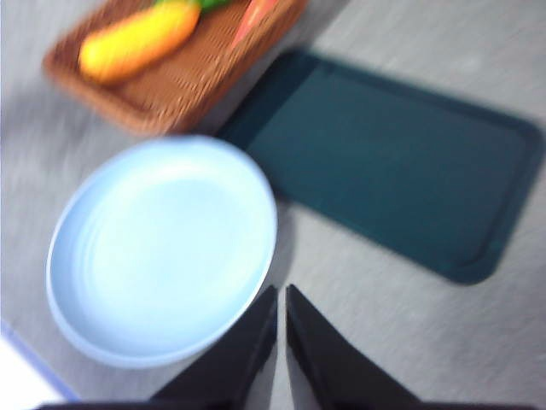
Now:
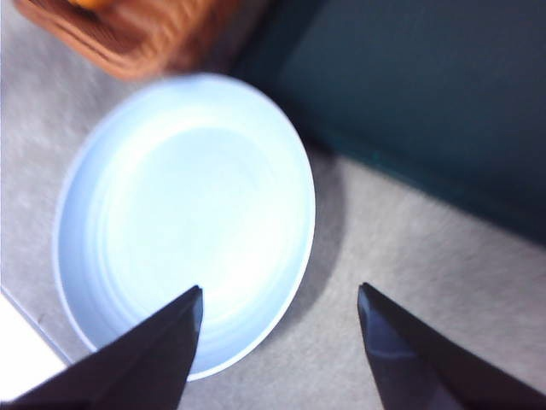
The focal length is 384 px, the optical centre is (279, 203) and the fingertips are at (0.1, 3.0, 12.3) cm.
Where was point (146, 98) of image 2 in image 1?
[146, 150]
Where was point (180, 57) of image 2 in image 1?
[179, 124]
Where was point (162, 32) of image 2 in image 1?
[168, 107]
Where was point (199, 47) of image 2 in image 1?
[192, 119]
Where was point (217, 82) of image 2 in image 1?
[206, 144]
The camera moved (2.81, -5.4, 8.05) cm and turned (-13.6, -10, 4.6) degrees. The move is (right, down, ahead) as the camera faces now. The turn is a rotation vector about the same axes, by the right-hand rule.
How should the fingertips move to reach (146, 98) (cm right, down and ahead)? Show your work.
Same point in image 1: (146, 150)
Lens distortion: small
Corrected for the turn = (146, 150) rotated by (13.6, 10, -4.6) degrees = (205, 65)
Parallax in x = 205 - 146 = 59 px
Pixels from centre = 205 - 279 = -74 px
Depth = (focal length * move right - pixels from centre * move ahead) / parallax = (384 * 2.81 - (-74) * 8.05) / 59 = (1079.04 - (-595.7)) / 59 = 1674.74 / 59 = 28.4 cm
Right of the camera = (x - centre x) * depth / focal length = (146 - 279) * 28.4 / 384 = -9.8 cm
Down from the camera = (y - centre y) * depth / focal length = (98 - 203) * 28.4 / 384 = -7.8 cm
From the fingertips = (right, down, depth) - fingertips = (-9.8, -7.8, 28.4) - (0.1, 3.0, 12.3) = (-9.9, -10.8, 16.1) cm
Between the fingers? no
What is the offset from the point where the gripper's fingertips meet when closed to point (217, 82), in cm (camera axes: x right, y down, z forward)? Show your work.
Same point in image 1: (206, 144)
Lens distortion: small
Corrected for the turn = (206, 144) rotated by (13.6, 10, -4.6) degrees = (263, 51)
Parallax in x = 263 - 217 = 46 px
Pixels from centre = 263 - 279 = -16 px
Depth = (focal length * move right - pixels from centre * move ahead) / parallax = (384 * 2.81 - (-16) * 8.05) / 46 = (1079.04 - (-128.8)) / 46 = 1207.84 / 46 = 26.3 cm
Right of the camera = (x - centre x) * depth / focal length = (217 - 279) * 26.3 / 384 = -4.2 cm
Down from the camera = (y - centre y) * depth / focal length = (82 - 203) * 26.3 / 384 = -8.3 cm
From the fingertips = (right, down, depth) - fingertips = (-4.2, -8.3, 26.3) - (0.1, 3.0, 12.3) = (-4.3, -11.3, 14.0) cm
Between the fingers? no
